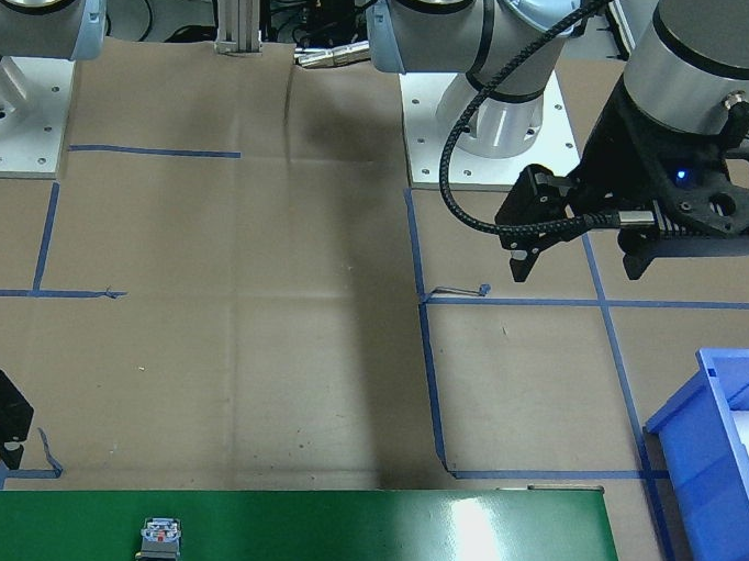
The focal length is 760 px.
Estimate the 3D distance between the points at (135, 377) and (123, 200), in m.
0.277
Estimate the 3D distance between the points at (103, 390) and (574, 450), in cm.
55.7
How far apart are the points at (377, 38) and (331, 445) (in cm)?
49.9
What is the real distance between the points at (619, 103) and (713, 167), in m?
0.066
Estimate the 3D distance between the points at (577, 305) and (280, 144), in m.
0.470
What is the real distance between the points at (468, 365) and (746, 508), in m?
0.331
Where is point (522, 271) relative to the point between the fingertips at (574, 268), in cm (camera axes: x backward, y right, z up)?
2.0, -4.7, -0.5
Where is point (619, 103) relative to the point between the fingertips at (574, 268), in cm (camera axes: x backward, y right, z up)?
13.8, -2.4, 8.2
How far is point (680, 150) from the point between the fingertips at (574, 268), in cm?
16.6
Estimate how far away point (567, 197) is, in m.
0.507
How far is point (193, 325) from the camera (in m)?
0.951
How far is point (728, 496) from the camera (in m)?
0.766
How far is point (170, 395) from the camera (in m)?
0.901
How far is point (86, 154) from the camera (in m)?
1.083
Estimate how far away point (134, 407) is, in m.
0.892
